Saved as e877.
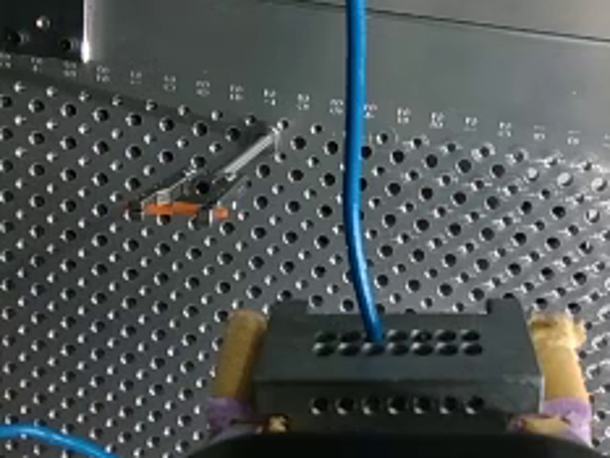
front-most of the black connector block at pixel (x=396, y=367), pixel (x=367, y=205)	the black connector block at pixel (x=396, y=367)
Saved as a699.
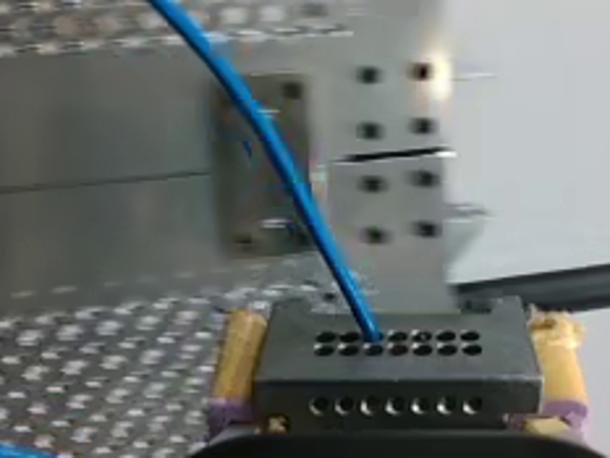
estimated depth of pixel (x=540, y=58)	46.1 centimetres
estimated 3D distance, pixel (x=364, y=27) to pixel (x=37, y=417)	27.6 centimetres
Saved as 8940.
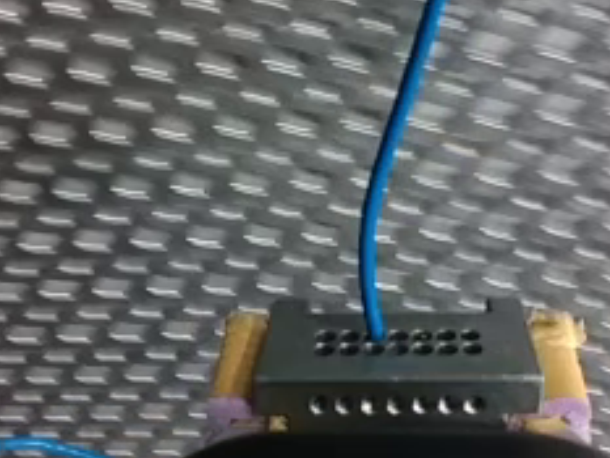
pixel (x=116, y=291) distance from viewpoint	29.6 centimetres
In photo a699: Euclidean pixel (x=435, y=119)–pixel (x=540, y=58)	8.4 centimetres
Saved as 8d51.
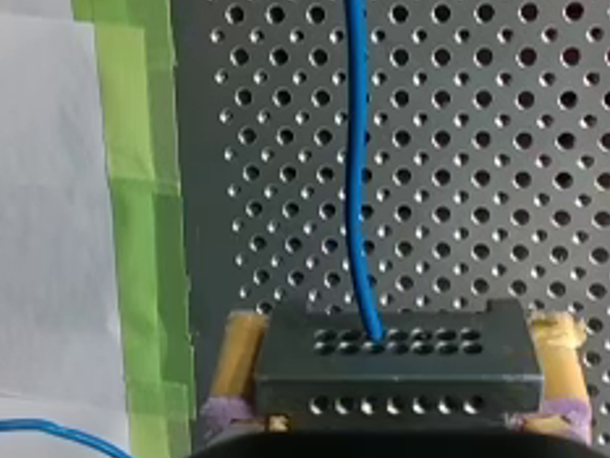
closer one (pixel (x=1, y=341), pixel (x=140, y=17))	pixel (x=140, y=17)
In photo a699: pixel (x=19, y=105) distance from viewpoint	41.2 centimetres
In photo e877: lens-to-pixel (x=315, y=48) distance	45.5 centimetres
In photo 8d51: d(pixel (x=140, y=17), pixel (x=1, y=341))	23.2 centimetres
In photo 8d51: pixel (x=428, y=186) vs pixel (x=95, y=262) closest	pixel (x=428, y=186)
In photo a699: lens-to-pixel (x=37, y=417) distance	45.0 centimetres
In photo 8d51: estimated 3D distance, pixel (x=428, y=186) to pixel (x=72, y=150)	19.3 centimetres
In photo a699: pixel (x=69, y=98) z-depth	41.4 centimetres
